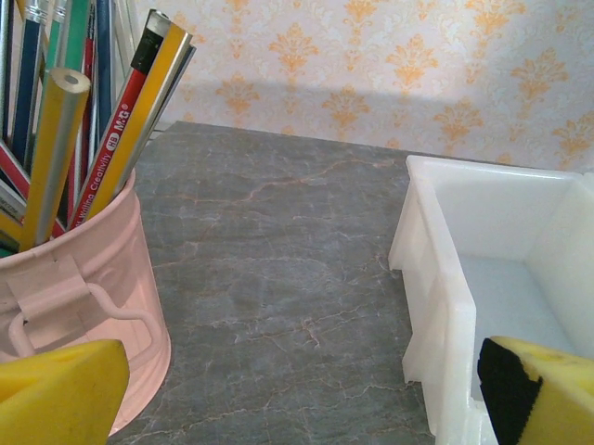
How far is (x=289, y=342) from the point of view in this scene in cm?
21.9

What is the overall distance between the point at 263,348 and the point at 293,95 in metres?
0.35

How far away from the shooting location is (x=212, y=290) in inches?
9.77

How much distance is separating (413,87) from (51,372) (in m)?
0.46

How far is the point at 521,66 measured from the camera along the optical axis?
410 mm

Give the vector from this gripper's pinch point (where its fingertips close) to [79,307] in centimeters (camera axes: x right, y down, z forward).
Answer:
(-7.4, -0.6, 3.0)

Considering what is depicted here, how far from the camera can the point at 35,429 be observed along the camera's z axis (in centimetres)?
6.7

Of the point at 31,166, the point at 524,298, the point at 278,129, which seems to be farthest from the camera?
the point at 278,129

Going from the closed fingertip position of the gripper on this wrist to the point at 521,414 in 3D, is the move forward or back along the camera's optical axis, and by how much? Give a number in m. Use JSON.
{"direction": "back", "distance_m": 0.018}

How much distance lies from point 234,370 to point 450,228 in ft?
0.61

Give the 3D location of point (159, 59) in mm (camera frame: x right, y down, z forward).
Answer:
(-42, -52, 115)

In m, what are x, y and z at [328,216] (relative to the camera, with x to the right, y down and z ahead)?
(0.032, -0.006, 0.329)

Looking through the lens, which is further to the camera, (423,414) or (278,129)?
(278,129)

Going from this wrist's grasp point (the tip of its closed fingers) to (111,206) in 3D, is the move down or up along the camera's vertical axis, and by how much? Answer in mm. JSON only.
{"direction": "up", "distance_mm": 41}

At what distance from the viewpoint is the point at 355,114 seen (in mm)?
472

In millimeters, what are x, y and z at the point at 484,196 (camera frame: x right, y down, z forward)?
(137, -19, 258)

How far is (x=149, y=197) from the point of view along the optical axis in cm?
33.6

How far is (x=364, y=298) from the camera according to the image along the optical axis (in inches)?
9.89

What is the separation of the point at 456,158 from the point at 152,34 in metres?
0.42

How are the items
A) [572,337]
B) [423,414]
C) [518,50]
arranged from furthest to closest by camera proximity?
[518,50], [572,337], [423,414]

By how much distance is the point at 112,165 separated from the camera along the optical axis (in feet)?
0.42

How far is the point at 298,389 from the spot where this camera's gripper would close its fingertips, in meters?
0.12

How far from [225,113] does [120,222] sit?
1.314 ft

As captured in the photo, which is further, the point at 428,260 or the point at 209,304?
the point at 209,304

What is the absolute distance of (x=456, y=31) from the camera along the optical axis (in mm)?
403

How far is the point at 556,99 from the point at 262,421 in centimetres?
47.1

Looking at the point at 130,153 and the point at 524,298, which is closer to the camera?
the point at 130,153
